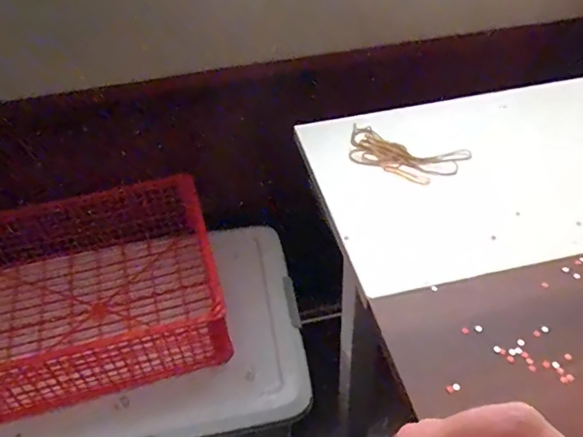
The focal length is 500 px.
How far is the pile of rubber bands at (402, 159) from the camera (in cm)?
57.7
